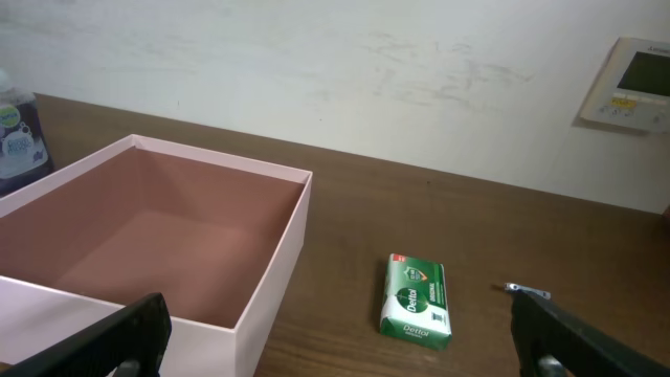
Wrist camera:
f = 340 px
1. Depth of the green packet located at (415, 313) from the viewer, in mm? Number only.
286
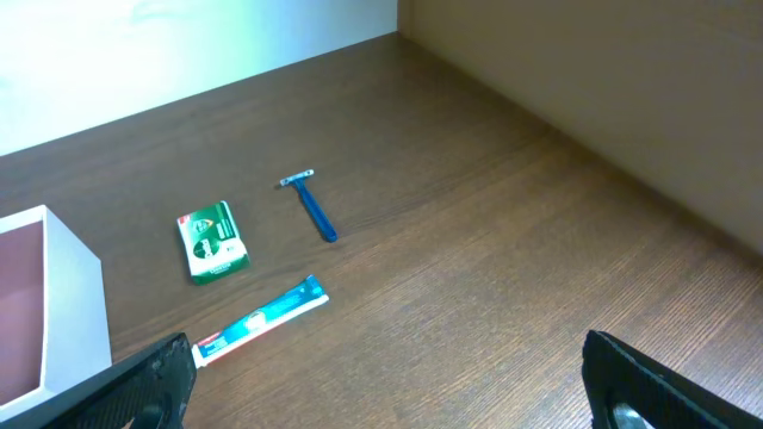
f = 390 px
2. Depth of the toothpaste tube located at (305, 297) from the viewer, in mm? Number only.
384
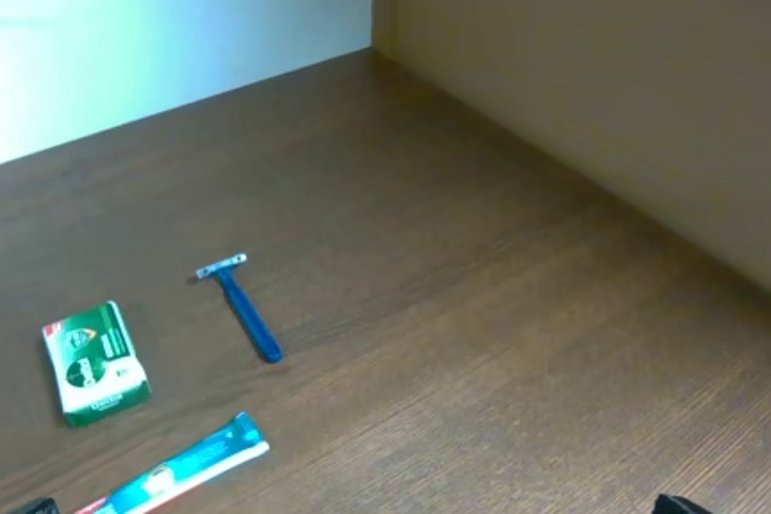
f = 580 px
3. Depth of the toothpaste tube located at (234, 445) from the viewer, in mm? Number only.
384
